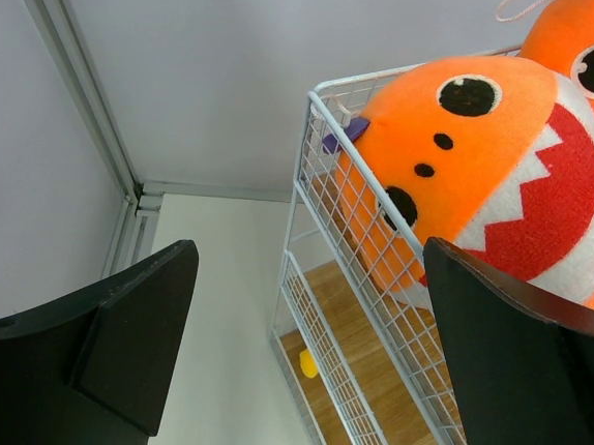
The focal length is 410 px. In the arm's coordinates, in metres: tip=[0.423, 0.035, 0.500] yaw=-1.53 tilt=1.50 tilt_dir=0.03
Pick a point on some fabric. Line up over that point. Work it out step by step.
Fabric: pixel (483, 147)
Where the gripper would land: (266, 420)
Error right in the picture: about 0.063 m
Error up in the picture: about 0.031 m
Picture right, in the arm's axes = (cos(yaw), sin(yaw)) = (cos(-1.53), sin(-1.53)) = (0.041, -0.999)
Picture up, in the arm's axes = (-sin(yaw), cos(yaw)) = (0.999, 0.041)
Move = error right * picture right + error up * picture up = 0.063 * (0.041, -0.999) + 0.031 * (0.999, 0.041) = (0.034, -0.062) m
New position = tip + move = (0.423, 0.035) + (0.034, -0.062) = (0.457, -0.027) m
Length of the move = sqrt(0.034^2 + (-0.062)^2) = 0.071 m
Lined up before the move (within 0.02 m)? 0.071 >= 0.02, so no
